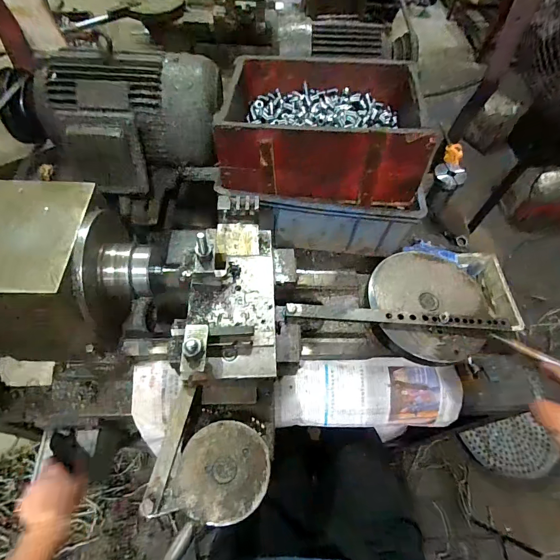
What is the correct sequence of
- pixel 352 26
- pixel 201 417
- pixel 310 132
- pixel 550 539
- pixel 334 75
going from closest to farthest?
pixel 201 417 < pixel 310 132 < pixel 334 75 < pixel 352 26 < pixel 550 539

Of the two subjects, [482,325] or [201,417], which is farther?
[482,325]

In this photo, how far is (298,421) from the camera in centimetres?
57.1

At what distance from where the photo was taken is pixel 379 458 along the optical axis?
0.553 m

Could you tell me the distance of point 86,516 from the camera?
1.051 m

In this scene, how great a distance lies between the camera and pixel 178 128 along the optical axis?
1.961 ft

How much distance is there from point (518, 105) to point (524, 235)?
2.742 feet

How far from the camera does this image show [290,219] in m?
0.696

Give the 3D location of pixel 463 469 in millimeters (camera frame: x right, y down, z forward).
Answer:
(637, 657, 1208)

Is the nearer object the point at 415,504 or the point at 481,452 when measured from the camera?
the point at 415,504

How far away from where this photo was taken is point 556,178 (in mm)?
1781

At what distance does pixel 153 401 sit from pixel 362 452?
351 mm

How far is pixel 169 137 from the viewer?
1.990ft

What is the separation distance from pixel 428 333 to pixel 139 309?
442mm

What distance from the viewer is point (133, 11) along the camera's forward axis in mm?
1039

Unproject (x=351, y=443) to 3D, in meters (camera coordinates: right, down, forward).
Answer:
(0.119, 0.273, 0.580)

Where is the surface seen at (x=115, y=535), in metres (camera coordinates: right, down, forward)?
(-0.497, 0.774, 1.054)

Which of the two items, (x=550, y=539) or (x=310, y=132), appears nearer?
(x=310, y=132)

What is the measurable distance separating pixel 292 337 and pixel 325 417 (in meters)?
0.176

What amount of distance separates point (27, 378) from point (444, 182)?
2.979 ft

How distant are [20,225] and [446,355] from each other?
1.881ft

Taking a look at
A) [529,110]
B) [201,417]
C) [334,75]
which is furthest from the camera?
[529,110]

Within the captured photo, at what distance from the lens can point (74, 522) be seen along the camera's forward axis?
1.043 metres
